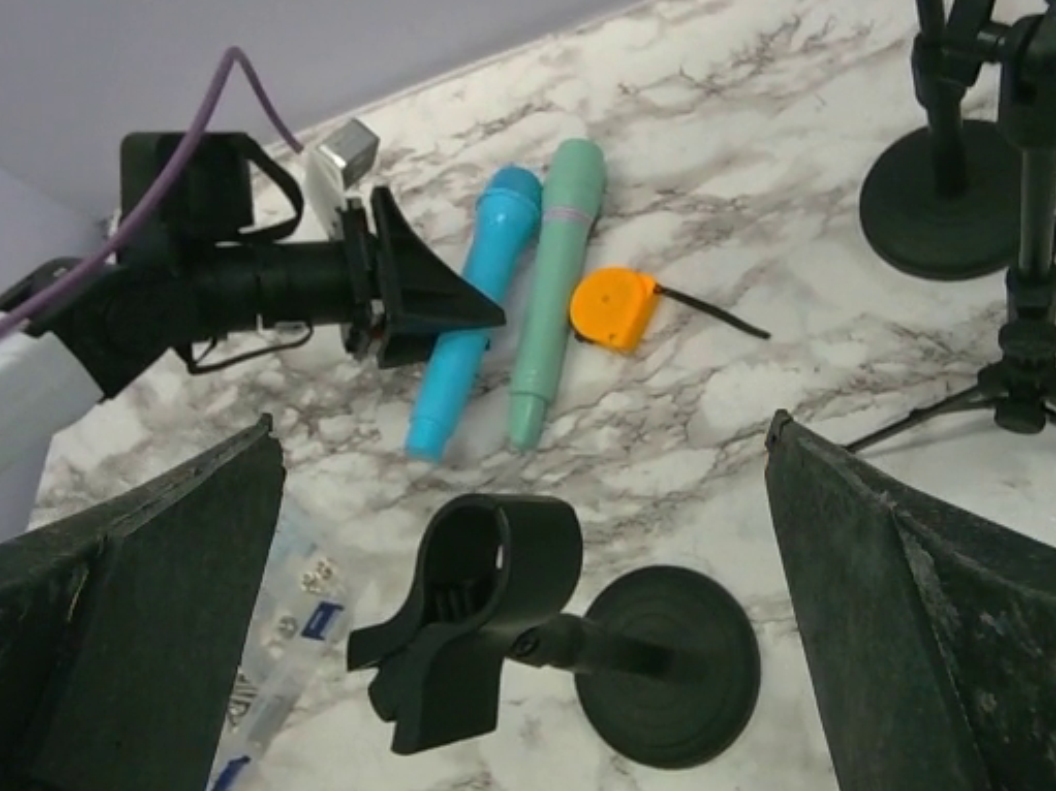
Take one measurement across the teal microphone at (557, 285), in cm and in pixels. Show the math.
True size: about 23.3 cm
Edges: (531, 446), (581, 139)
Apparent size = sqrt((581 - 531)^2 + (446 - 139)^2) = 311 px
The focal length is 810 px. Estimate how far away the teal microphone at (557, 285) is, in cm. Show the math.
Depth = focal length * true size / apparent size = 810 * 23.3 / 311 = 60.7 cm
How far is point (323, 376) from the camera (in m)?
0.690
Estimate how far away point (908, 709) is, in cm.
9.2
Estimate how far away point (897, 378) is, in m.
0.477
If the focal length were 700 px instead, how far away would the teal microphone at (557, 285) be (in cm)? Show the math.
Depth = focal length * true size / apparent size = 700 * 23.3 / 311 = 52.4 cm
